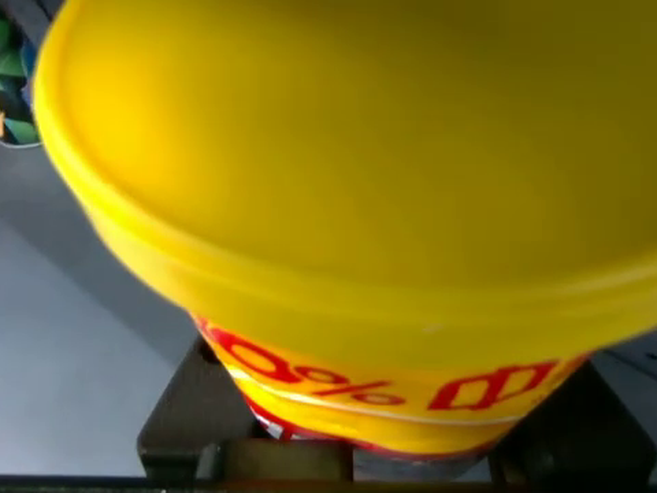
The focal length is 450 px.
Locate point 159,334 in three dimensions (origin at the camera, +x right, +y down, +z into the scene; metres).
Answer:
(-0.102, 0.053, 0.270)

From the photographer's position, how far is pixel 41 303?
286 mm

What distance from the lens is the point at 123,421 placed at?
0.785 ft

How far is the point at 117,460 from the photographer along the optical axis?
227 mm

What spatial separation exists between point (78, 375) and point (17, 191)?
0.587 ft

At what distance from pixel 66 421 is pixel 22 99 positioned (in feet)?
0.789

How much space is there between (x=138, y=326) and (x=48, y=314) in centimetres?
6.1

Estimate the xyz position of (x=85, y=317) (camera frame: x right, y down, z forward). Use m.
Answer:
(-0.151, 0.044, 0.279)

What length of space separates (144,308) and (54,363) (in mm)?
57

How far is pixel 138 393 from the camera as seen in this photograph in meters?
0.248

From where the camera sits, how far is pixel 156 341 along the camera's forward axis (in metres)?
0.267

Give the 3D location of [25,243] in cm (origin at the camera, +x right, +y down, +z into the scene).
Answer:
(-21.5, -0.2, 31.6)

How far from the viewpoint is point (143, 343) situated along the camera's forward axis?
0.267 metres

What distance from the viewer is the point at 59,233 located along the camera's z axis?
321 millimetres

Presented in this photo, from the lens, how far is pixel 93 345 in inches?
10.50

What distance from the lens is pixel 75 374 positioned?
0.256 m
